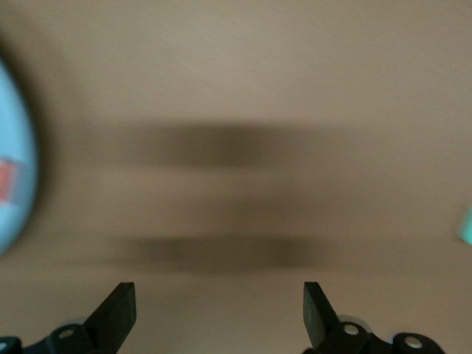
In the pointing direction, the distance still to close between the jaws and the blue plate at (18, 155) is 2.2 centimetres.
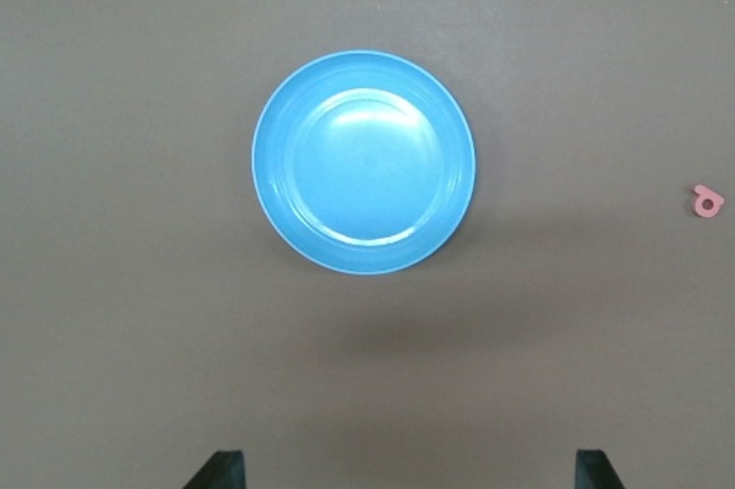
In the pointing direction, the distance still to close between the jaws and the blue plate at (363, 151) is 36.2 centimetres.
